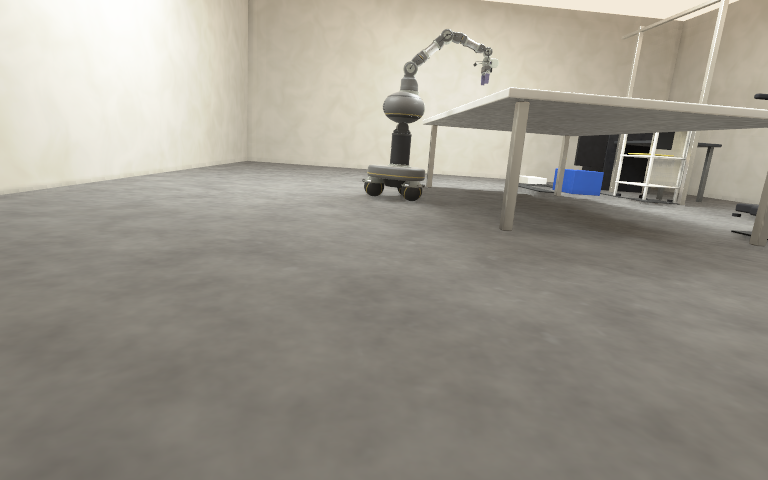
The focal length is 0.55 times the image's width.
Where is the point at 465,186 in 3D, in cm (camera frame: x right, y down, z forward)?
(103.2, -67.8, 544.7)

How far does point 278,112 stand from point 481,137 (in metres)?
3.676

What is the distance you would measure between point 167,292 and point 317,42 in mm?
7205

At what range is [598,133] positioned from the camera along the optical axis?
4.193 metres

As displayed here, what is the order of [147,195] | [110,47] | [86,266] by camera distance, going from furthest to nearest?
[110,47] → [147,195] → [86,266]

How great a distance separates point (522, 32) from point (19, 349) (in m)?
8.374

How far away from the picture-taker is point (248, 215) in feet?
7.471

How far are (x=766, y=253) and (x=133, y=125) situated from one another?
4.546 m

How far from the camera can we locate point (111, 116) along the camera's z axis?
11.019ft

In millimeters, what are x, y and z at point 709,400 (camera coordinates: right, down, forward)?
(585, 288, 773)

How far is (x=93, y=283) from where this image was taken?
1124mm

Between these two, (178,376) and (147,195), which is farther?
(147,195)

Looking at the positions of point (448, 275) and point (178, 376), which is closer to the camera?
point (178, 376)

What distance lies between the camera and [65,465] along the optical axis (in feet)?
1.697

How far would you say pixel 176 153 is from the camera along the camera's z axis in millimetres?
4625

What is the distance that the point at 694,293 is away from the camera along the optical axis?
1441 millimetres

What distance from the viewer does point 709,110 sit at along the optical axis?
221.6 cm

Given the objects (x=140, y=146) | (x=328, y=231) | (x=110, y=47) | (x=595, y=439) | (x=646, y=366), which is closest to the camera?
(x=595, y=439)

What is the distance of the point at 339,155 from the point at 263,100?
1.606m

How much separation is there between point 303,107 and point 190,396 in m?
7.450

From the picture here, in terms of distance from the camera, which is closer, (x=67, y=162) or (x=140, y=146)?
(x=67, y=162)

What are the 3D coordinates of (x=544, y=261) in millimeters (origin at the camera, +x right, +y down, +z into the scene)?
(649, 87, 1738)

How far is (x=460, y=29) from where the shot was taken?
7468 mm
